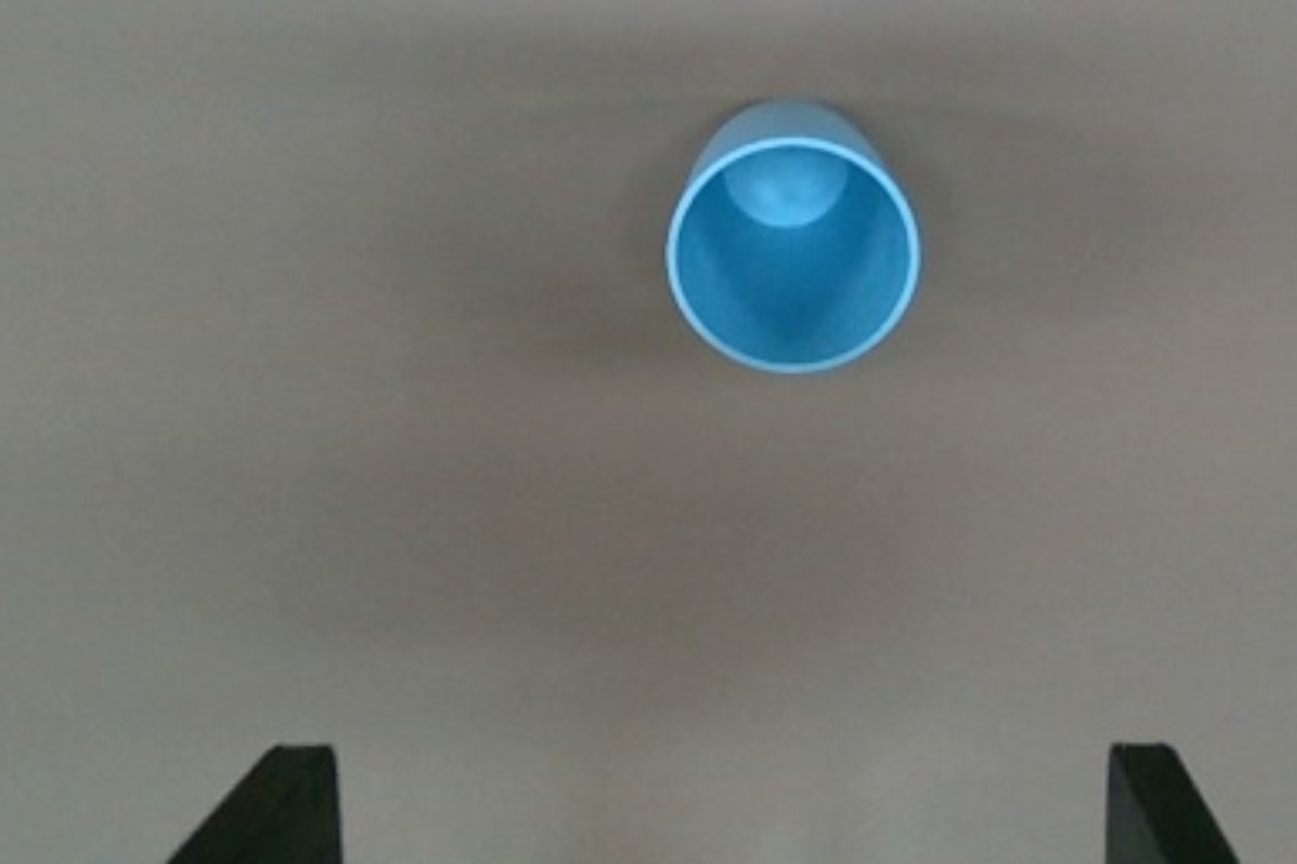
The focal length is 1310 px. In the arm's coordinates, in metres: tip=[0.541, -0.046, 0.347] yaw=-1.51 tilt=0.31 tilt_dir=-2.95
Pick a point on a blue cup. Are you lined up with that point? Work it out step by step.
Blue cup: pixel (794, 233)
Going straight down, the gripper lands at: (738, 136)
Offset right in the picture ≈ 0.018 m
Offset up in the picture ≈ -0.058 m
Picture right, in the arm's axes = (cos(yaw), sin(yaw)) = (cos(-1.51), sin(-1.51)) = (0.061, -0.998)
Picture up, in the arm's axes = (-sin(yaw), cos(yaw)) = (0.998, 0.061)
Move = offset right × picture right + offset up × picture up = 0.018 × (0.061, -0.998) + (-0.058) × (0.998, 0.061) = (-0.057, -0.022) m
Target = tip + move = (0.541, -0.046) + (-0.057, -0.022) = (0.484, -0.068) m
Length of the move = √((-0.057)² + (-0.022)²) = 0.061 m
Lined up (within 0.02 m)? 0.061 ≥ 0.02, so no
